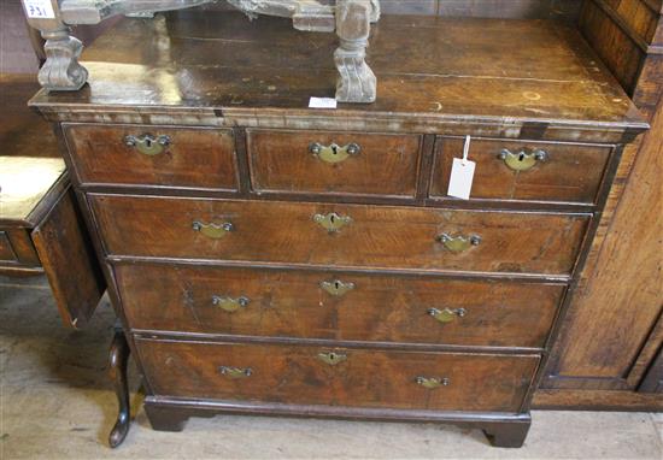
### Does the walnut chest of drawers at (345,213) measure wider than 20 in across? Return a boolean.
True

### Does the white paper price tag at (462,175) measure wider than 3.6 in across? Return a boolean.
False

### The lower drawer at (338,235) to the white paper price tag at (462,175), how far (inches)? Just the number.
9.9

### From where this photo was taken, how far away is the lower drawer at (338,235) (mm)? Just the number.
1542

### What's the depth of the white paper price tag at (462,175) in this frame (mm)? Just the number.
1440

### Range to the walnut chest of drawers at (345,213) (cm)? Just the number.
151.2

